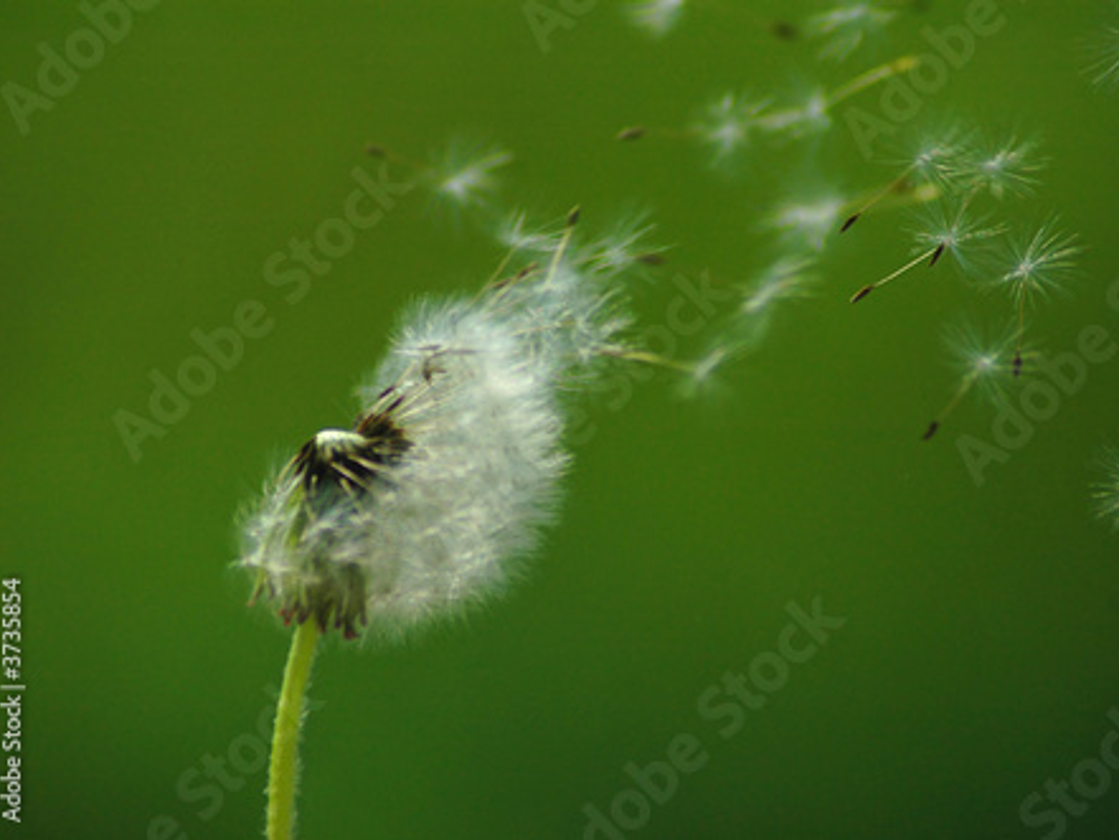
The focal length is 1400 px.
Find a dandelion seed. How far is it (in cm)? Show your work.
Position in the image: (942, 244)
Edge pixels: (851, 298), (985, 219)
Apparent size = sqrt((985 - 851)**2 + (298 - 219)**2) = 156 px
Physical size ~ 1.4 cm
Distance from the camera = focal length * physical size / apparent size = 1400 * 1.4 / 156 = 12.6 cm
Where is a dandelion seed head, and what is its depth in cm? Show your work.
Position in the image: (435, 460)
Edge pixels: (298, 617), (602, 277)
Apparent size = sqrt((602 - 298)**2 + (617 - 277)**2) = 456 px
Physical size ~ 3.9 cm
Distance from the camera = focal length * physical size / apparent size = 1400 * 3.9 / 456 = 12.0 cm
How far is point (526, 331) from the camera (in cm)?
12.4
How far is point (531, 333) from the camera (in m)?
0.124
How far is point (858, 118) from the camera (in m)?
0.172
